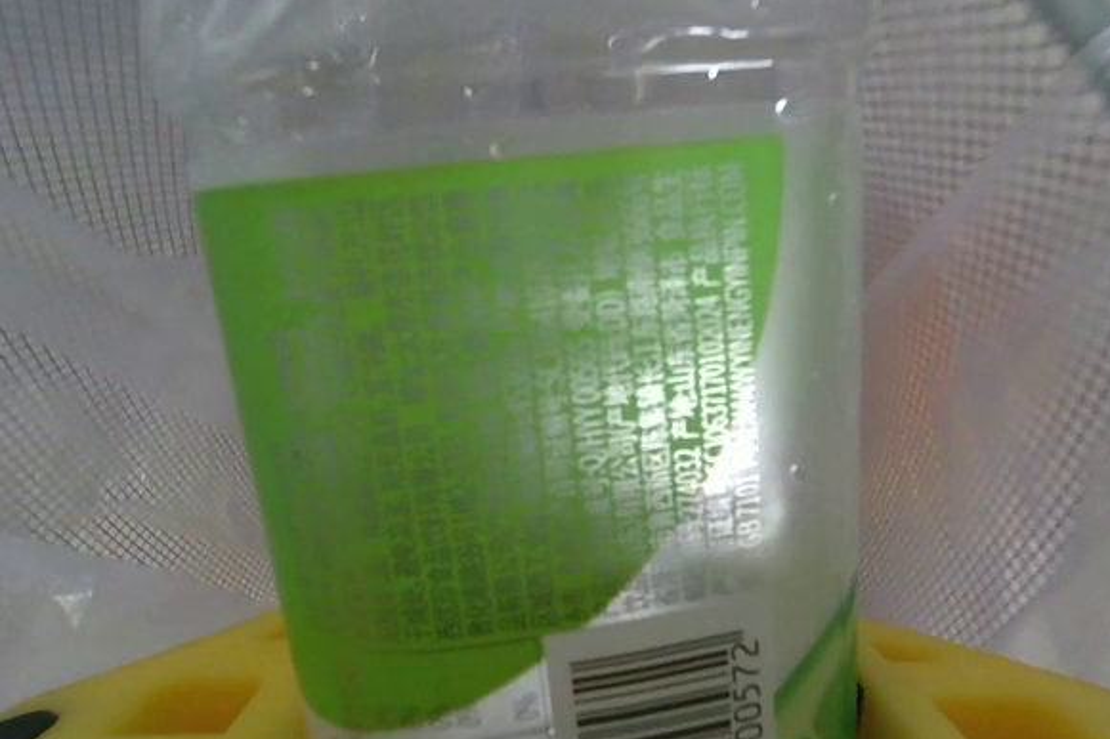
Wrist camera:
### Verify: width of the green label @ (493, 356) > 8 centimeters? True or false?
False.

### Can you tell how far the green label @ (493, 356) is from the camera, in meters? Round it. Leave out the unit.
0.05

